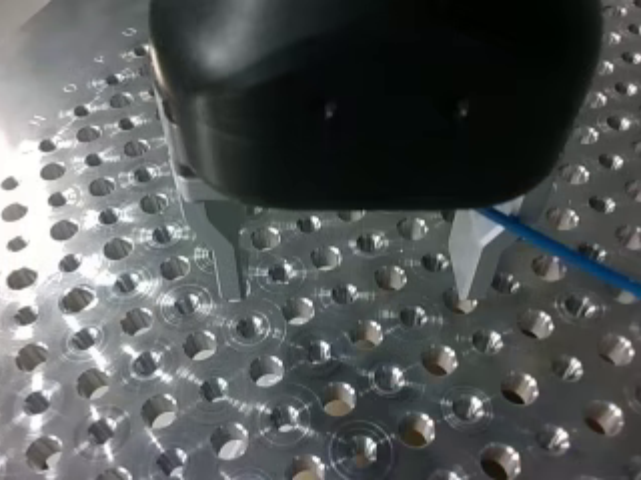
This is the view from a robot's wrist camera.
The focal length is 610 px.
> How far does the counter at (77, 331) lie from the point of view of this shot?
approximately 16.8 cm
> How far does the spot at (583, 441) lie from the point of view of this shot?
approximately 14.4 cm
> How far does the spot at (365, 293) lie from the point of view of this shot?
approximately 17.2 cm
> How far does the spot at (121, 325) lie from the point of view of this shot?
approximately 16.8 cm
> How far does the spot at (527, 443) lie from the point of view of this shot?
approximately 14.4 cm
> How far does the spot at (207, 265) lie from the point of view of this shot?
approximately 18.0 cm
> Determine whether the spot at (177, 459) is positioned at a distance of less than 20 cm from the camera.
yes
